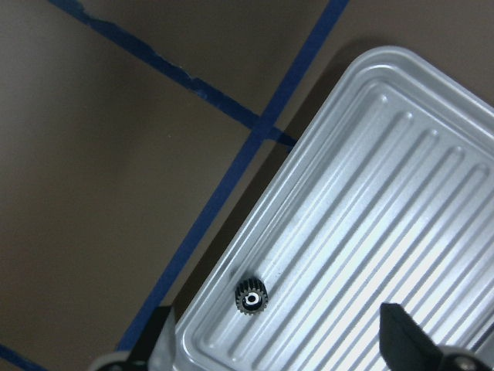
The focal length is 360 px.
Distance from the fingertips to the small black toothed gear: 7.8 centimetres.
